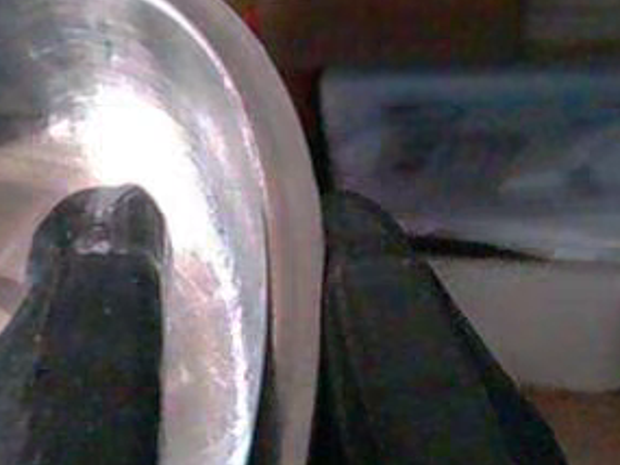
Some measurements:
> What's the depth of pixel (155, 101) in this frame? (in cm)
Estimated at 13.5 cm.
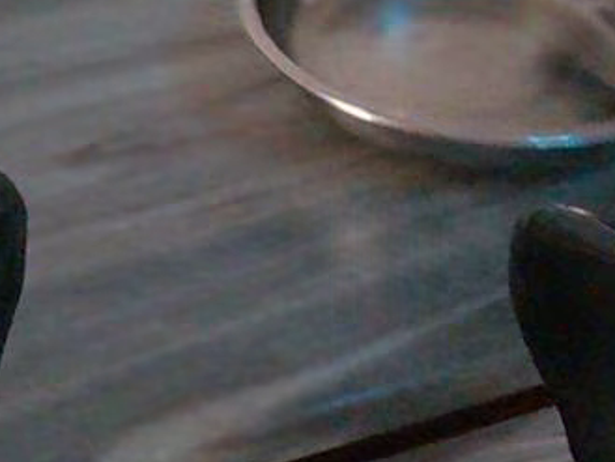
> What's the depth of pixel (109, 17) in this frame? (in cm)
Estimated at 31.8 cm.
